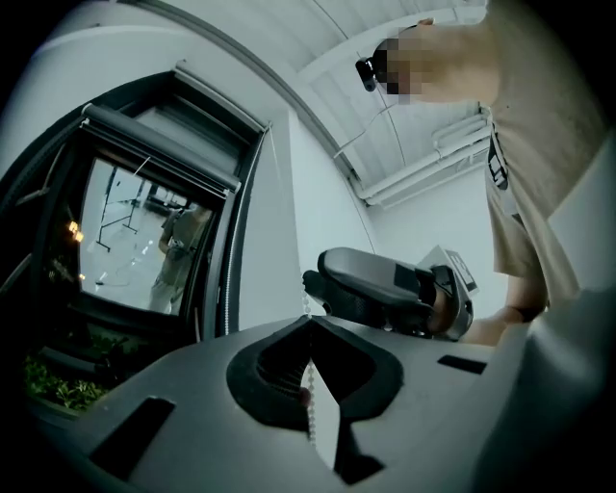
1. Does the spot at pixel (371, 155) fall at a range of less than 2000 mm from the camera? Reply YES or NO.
YES
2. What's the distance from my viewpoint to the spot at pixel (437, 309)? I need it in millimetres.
104 mm
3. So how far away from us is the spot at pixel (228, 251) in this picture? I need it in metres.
0.425 m
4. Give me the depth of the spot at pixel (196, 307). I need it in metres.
0.440 m
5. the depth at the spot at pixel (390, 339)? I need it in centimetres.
6.3 cm
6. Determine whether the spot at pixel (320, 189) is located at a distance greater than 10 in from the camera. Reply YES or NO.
YES
